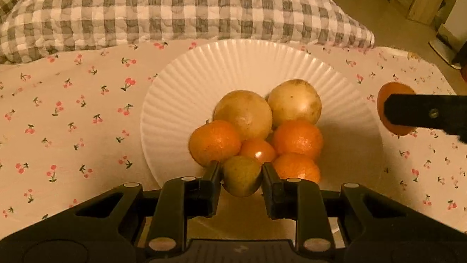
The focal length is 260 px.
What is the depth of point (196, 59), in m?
0.257
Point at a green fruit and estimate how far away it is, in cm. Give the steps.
Location: (241, 171)
Edges: (242, 156), (242, 197)
Size in the image = 197 - 156 = 41 px
Actual size: about 2.3 cm
Distance from the camera = focal length * actual size / size in the image = 260 * 2.3 / 41 = 14.6 cm
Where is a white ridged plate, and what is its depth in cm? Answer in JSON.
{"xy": [182, 97], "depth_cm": 23.3}
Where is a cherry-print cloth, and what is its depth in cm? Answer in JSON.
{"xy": [53, 136], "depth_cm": 21.8}
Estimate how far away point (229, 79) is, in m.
0.267
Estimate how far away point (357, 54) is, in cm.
38.2
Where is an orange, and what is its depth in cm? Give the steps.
Location: (216, 140)
Edges: (189, 151), (239, 133)
Size in the image = sqrt((239 - 189)^2 + (151 - 133)^2) = 53 px
Actual size: about 4.0 cm
Distance from the camera = focal length * actual size / size in the image = 260 * 4.0 / 53 = 19.6 cm
